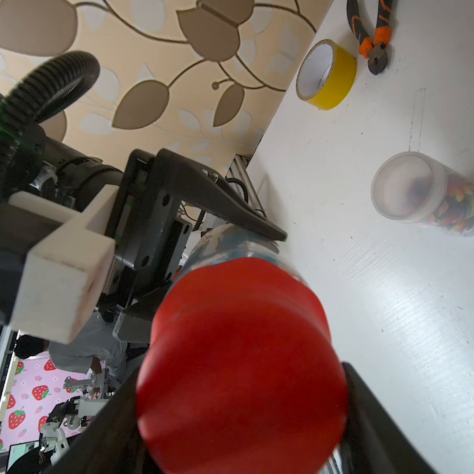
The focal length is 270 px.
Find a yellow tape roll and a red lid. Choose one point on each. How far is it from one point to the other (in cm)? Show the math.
Yellow tape roll: at (330, 64), depth ≈ 43.5 cm
Red lid: at (243, 387), depth ≈ 7.3 cm
Difference across the image ≈ 33.4 cm
Depth difference = 43.5 − 7.3 = 36.2 cm
Straight-line distance = √(difference across the image² + depth difference²) = √(33.4² + 36.2²) = 49.3 cm
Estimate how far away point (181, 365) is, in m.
0.072
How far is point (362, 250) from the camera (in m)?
0.378
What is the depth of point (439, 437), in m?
0.279
